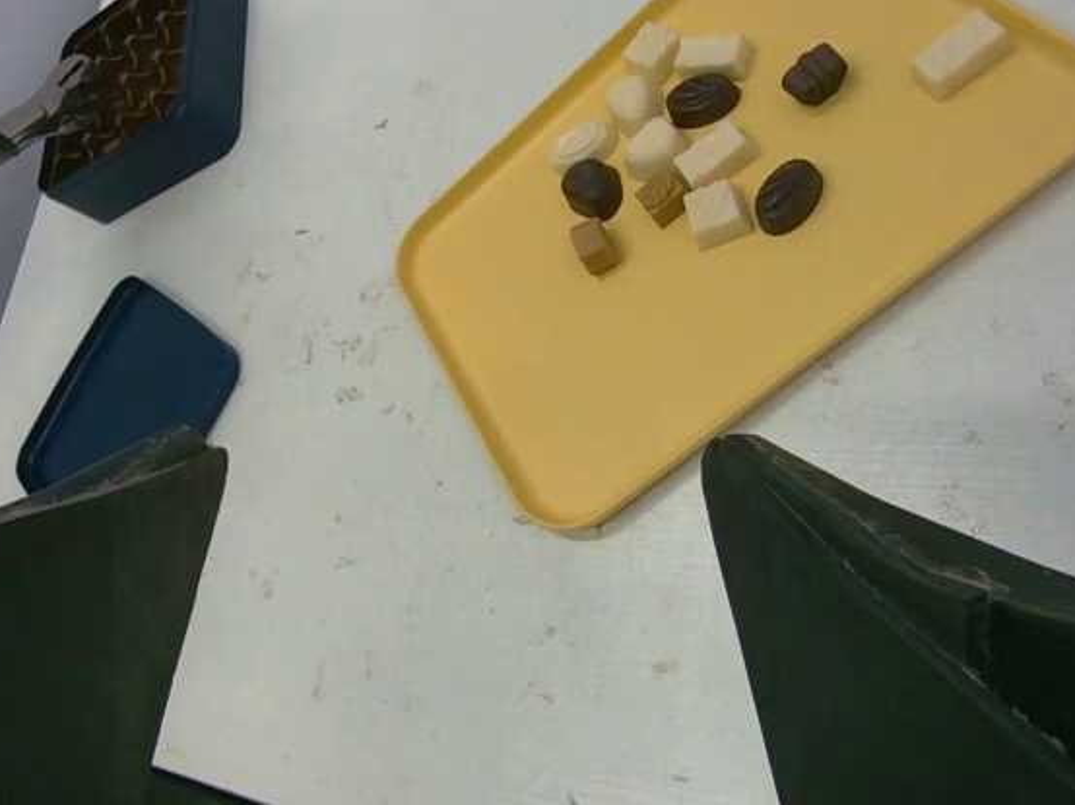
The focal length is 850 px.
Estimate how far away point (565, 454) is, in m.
0.412
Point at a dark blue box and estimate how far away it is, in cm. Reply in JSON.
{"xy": [163, 43], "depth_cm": 70.9}
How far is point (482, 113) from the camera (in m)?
0.527
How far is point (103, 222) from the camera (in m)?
0.744
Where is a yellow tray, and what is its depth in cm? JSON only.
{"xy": [610, 367], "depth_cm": 41.4}
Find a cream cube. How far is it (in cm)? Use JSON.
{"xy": [718, 212], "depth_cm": 39.3}
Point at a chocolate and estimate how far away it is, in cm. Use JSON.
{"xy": [701, 101], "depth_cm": 42.1}
